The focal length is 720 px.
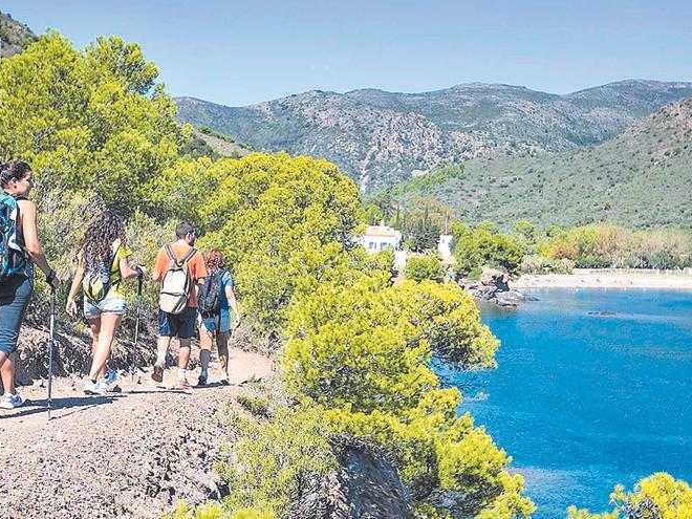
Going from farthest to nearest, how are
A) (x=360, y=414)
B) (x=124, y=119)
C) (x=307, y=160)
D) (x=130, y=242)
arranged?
(x=307, y=160), (x=124, y=119), (x=130, y=242), (x=360, y=414)

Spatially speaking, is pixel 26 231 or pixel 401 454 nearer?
pixel 26 231

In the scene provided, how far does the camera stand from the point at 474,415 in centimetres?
2792

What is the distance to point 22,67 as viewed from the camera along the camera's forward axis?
1531 cm

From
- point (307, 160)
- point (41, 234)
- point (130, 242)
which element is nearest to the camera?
point (41, 234)

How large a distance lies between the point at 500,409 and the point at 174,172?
17.6 m

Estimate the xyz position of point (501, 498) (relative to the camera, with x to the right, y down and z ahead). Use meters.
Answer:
(2.65, 4.07, 12.31)

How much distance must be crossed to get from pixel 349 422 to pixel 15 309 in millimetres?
4766

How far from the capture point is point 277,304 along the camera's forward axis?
16243 mm

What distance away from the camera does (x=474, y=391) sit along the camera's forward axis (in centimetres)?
3170

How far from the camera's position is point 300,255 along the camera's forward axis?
14.6m

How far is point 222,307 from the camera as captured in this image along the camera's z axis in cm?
939

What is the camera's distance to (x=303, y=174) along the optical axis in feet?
82.2

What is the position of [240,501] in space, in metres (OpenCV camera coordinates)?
(-0.99, 2.28, 6.84)

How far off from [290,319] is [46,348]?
3.89m

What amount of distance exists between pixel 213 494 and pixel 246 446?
25.2 inches

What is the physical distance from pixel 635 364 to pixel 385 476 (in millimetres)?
33503

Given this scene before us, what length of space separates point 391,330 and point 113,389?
3.76 metres

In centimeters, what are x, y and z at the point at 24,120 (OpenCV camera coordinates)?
(-647, -281, 1470)

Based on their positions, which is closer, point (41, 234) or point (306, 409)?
point (306, 409)

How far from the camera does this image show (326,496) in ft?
28.1

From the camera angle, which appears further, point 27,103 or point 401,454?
point 27,103

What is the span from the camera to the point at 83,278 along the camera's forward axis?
7.38 metres
